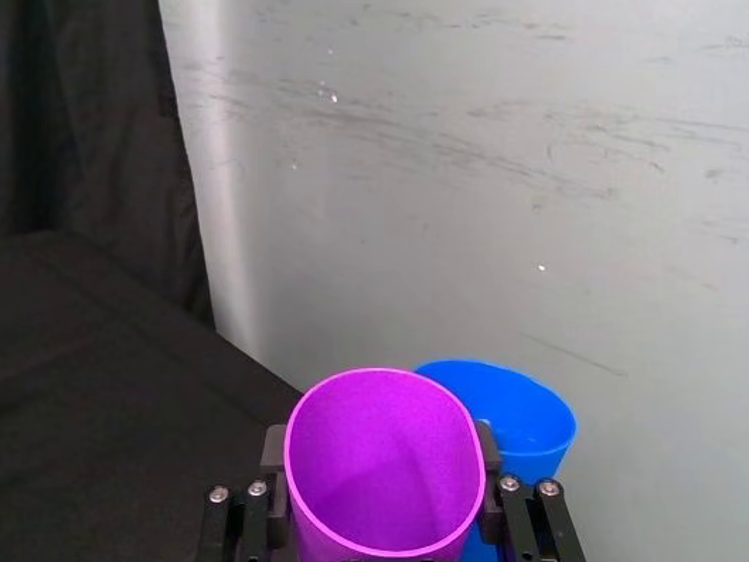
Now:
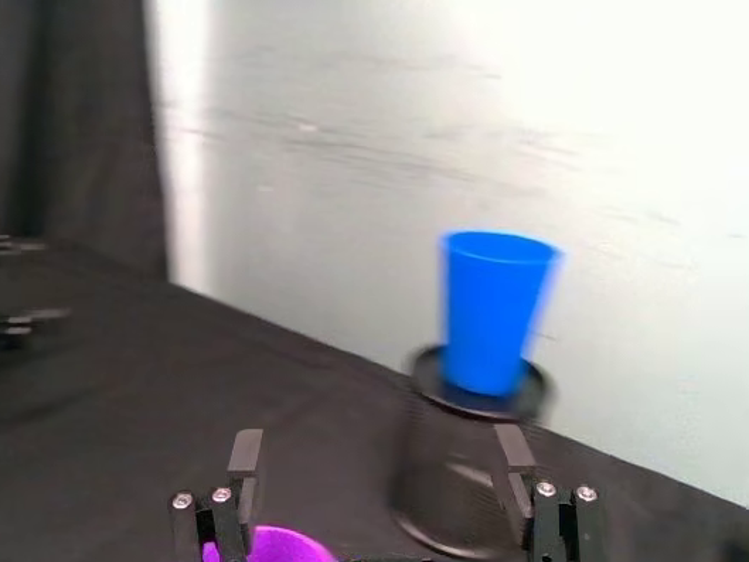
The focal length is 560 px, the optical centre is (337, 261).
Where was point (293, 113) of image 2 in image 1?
[317, 80]
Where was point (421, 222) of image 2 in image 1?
[462, 218]
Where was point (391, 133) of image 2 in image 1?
[426, 109]
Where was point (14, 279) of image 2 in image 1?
[5, 294]
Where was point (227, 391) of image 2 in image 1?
[174, 481]
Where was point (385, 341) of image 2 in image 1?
[424, 346]
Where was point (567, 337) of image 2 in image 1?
[637, 374]
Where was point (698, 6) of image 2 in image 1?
out of view
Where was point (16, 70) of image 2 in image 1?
[2, 53]
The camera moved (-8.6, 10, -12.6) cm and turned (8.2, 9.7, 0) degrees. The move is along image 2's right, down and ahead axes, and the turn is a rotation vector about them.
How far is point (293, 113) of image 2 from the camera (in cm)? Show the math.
Same point in image 1: (317, 80)
Lens distortion: small
With the camera's turn undone = (317, 80) rotated by (-8.2, -9.7, 0) degrees = (223, 163)
Disparity in x = 223 − 293 = -70 px
Pixels from centre = 223 − 337 = -114 px
Depth = (focal length × move right − pixels from centre × move ahead) ÷ disparity = (560 × (-8.6) − (-114) × (-12.6)) ÷ (-70) = (-4816 − 1436.4) ÷ (-70) = -6252.4 ÷ (-70) = 89.3 cm
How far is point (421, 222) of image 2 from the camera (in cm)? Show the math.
Same point in image 1: (462, 218)
Lens distortion: small
With the camera's turn undone = (462, 218) rotated by (-8.2, -9.7, 0) degrees = (365, 299)
Disparity in y = 299 − 222 = 77 px
Pixels from centre = 299 − 261 = 38 px
Depth = (focal length × move down − pixels from centre × move ahead) ÷ disparity = (560 × 10 − 38 × (-12.6)) ÷ 77 = (5600 − (-478.8)) ÷ 77 = 6078.8 ÷ 77 = 78.9 cm
